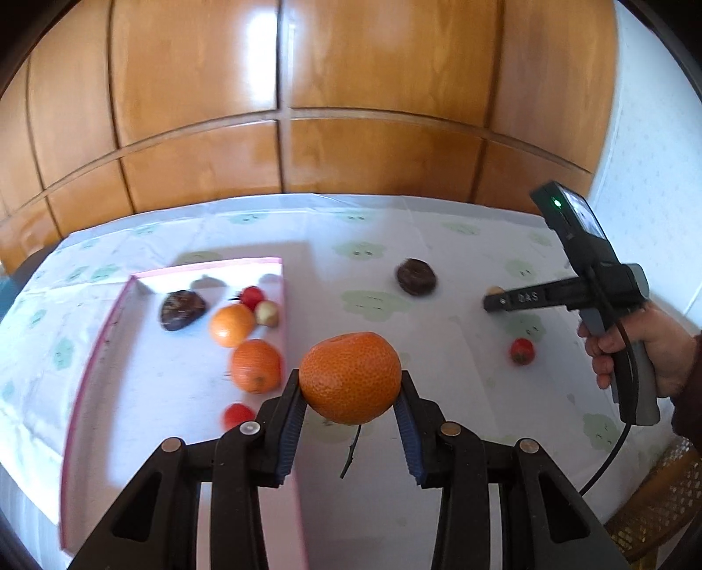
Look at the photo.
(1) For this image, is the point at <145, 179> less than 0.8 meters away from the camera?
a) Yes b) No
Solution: a) Yes
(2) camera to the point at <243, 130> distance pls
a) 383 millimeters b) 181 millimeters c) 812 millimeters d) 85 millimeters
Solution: a) 383 millimeters
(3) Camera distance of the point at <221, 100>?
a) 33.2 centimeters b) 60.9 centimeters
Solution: a) 33.2 centimeters
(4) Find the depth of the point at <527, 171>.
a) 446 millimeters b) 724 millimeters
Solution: a) 446 millimeters
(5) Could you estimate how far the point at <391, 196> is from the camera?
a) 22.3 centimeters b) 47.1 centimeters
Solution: b) 47.1 centimeters
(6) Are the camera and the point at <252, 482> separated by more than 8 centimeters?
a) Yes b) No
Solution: b) No
